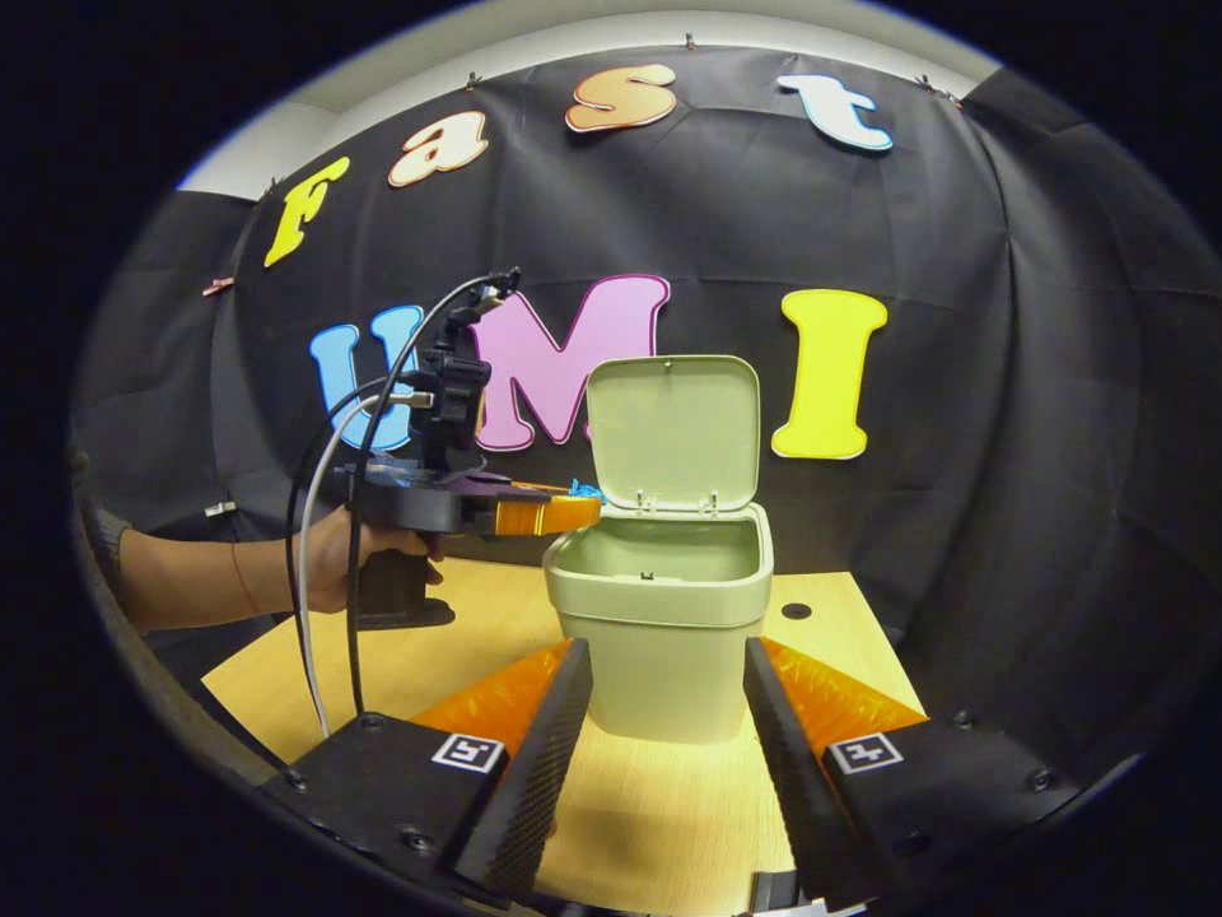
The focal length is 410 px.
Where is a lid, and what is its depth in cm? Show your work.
Location: (671, 403)
Edge pixels: (591, 433), (759, 433)
Size in pixels = 759 - 591 = 168 px
Actual size ≈ 18.0 cm
Depth = focal length · actual size / size in pixels = 410 · 18.0 / 168 = 43.9 cm
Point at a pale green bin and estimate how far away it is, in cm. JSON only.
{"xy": [688, 619], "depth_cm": 27.1}
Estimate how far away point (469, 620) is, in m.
0.578
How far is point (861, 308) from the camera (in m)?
0.492
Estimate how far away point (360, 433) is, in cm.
61.1
